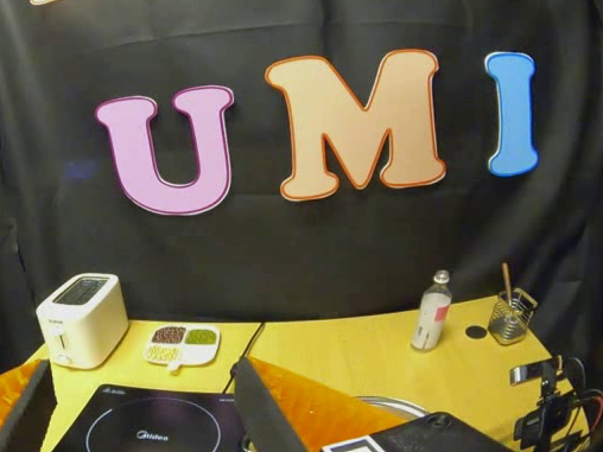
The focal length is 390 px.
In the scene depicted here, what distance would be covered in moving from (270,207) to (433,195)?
1.131ft

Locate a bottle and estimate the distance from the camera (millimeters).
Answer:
(430, 310), 701 millimeters

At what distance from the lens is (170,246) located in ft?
2.611

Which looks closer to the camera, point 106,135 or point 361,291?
point 106,135

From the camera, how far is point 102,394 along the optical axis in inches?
20.18

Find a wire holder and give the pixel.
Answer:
[509,314]

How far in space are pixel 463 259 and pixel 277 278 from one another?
437 mm

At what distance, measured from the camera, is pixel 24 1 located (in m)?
0.572

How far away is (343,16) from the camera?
0.616 m

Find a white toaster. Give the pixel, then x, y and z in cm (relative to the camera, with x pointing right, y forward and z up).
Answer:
(82, 319), at (-37.7, 58.3, -20.4)

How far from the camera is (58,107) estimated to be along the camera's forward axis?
0.675m

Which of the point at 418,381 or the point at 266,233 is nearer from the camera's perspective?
the point at 418,381

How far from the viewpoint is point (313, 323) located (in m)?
0.849

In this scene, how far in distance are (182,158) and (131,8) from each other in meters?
0.380

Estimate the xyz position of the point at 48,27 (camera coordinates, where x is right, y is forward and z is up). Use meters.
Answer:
(-0.529, 0.608, 0.525)

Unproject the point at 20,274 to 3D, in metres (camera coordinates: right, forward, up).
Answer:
(-0.672, 0.739, -0.156)

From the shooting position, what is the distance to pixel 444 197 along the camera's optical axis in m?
0.762

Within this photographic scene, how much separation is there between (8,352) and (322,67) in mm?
1104

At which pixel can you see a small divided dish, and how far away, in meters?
(184, 343), 0.740 meters

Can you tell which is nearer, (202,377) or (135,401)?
(135,401)

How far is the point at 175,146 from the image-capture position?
709mm
